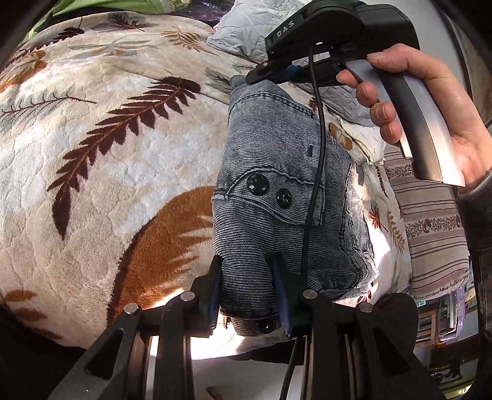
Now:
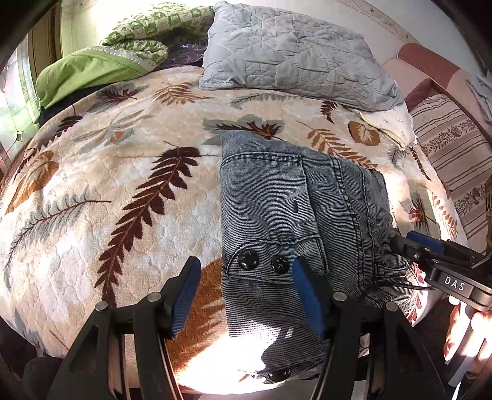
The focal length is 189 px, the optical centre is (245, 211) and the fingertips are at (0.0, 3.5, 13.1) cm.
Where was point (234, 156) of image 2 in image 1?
[253, 94]
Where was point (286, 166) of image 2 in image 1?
[302, 114]
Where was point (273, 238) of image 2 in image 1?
[284, 170]
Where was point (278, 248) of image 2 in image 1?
[286, 181]
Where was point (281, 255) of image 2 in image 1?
[287, 190]
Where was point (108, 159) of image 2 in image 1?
[106, 66]
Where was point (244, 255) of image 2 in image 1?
[255, 178]
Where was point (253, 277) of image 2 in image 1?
[260, 204]
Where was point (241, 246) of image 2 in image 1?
[252, 169]
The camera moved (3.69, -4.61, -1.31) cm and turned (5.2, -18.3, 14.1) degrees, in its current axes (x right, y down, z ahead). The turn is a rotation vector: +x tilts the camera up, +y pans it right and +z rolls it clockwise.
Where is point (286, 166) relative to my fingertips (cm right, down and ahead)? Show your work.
Same point in image 1: (302, 114)
Lens distortion: too large to triangulate
Estimated depth ≈ 17.2 cm
Right of the camera ≈ 3.9 cm
Down from the camera ≈ -4.3 cm
Offset = (right, down, depth) − fingertips = (3.9, -4.3, 17.2) − (0.0, 3.5, 13.1) = (3.9, -7.8, 4.1) cm
Would closing now pinch that exact spot? no
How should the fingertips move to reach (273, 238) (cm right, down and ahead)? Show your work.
Same point in image 1: (284, 170)
Lens distortion: small
Corrected for the turn = (284, 170) rotated by (-5.2, 18.3, -14.1) degrees = (341, 167)
Shift in y = 167 − 238 = -71 px
Pixels from centre = 167 − 211 = -44 px
Depth = (focal length × move down − pixels from centre × move ahead) / shift = (189 × (-4.61) − (-44) × (-1.31)) / (-71) = (-871.29 − 57.64) / (-71) = -928.93 / (-71) = 13.1 cm
Right of the camera = (x − centre x) × depth / focal length = (273 − 245) × 13.1 / 189 = 1.9 cm
Down from the camera = (y − centre y) × depth / focal length = (238 − 211) × 13.1 / 189 = 1.9 cm
Offset = (right, down, depth) − fingertips = (1.9, 1.9, 13.1) − (0.0, 3.5, 13.1) = (1.9, -1.6, 0.0) cm
Would closing now pinch that exact spot? maybe
